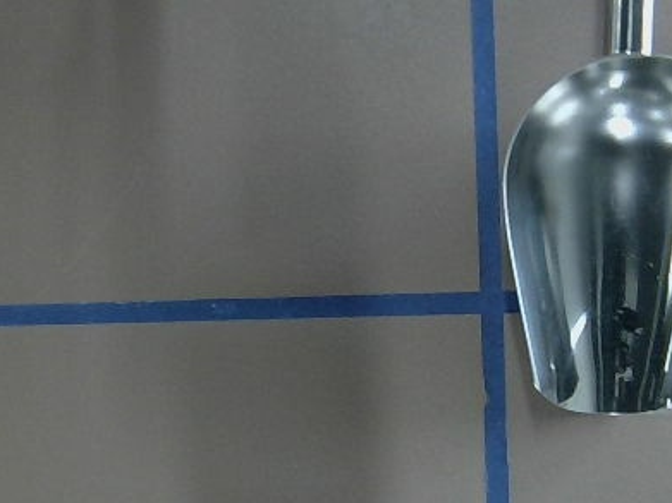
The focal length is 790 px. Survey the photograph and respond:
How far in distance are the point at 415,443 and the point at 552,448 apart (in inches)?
2.36

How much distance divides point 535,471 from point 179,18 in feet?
0.855

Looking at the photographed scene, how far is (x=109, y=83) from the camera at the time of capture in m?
0.373

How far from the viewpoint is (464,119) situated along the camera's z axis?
13.90 inches

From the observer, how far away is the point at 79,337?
1.213ft

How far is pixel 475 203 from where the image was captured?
1.154 ft

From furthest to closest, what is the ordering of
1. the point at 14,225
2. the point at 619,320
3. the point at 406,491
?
1. the point at 14,225
2. the point at 406,491
3. the point at 619,320

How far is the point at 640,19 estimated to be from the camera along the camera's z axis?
34.5cm

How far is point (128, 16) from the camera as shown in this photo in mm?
373

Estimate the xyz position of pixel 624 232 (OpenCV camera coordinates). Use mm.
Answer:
(117, -8, 319)

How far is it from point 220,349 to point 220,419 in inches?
1.26

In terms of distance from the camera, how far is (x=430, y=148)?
35.4 centimetres

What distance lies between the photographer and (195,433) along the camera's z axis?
362mm

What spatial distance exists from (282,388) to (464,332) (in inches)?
3.38

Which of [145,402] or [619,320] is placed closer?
[619,320]

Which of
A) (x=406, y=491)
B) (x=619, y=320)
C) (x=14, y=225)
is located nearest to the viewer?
(x=619, y=320)

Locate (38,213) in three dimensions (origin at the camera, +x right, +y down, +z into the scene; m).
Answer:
(-0.139, -0.018, 0.374)

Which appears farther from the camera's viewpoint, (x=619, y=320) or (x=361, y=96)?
(x=361, y=96)

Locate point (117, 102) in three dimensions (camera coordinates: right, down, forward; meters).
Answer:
(-0.101, -0.069, 0.372)

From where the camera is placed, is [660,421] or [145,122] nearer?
[660,421]

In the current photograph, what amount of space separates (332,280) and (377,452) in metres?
0.079

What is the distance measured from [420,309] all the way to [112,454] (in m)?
0.156

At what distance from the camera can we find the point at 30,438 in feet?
1.215
